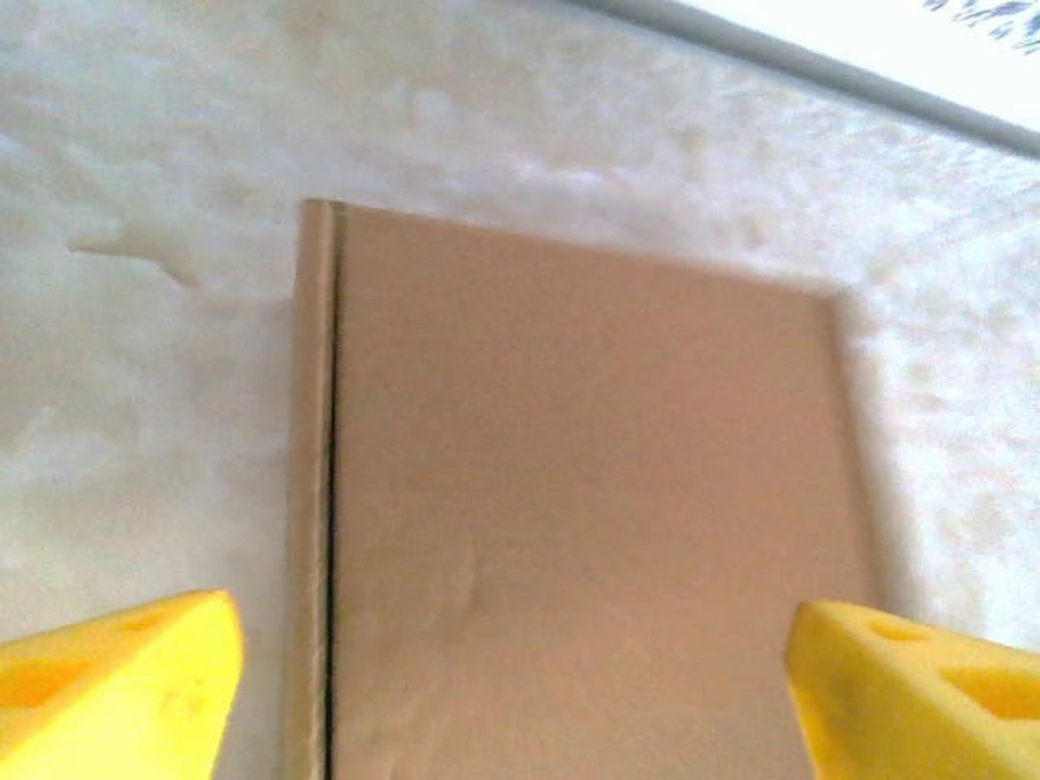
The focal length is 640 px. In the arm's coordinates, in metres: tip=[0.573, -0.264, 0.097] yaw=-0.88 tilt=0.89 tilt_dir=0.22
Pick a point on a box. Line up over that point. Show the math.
Box: pixel (585, 520)
Going straight down, the gripper lands at: (430, 622)
Gap right in the image ≈ 0.034 m
Gap up in the image ≈ 0.021 m
Image right, in the arm's axes = (cos(yaw), sin(yaw)) = (cos(-0.88), sin(-0.88)) = (0.637, -0.771)
Image up, in the arm's axes = (-sin(yaw), cos(yaw)) = (0.771, 0.637)
Move = gap right * image right + gap up * image up = 0.034 * (0.637, -0.771) + 0.021 * (0.771, 0.637) = (0.038, -0.013) m
Goal = tip + move = (0.573, -0.264) + (0.038, -0.013) = (0.611, -0.277) m
Distance to move = sqrt(0.038^2 + (-0.013)^2) = 0.040 m
Lined up before moving (within 0.02 m)? 0.040 >= 0.02, so no
